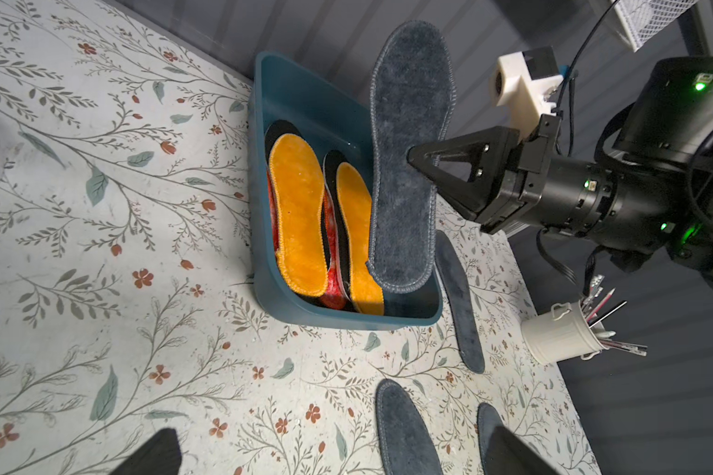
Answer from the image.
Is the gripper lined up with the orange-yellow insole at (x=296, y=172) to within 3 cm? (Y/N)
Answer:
N
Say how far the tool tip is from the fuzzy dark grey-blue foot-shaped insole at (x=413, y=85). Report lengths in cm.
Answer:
30.0
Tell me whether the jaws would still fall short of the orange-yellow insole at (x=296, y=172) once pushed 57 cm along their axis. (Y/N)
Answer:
N
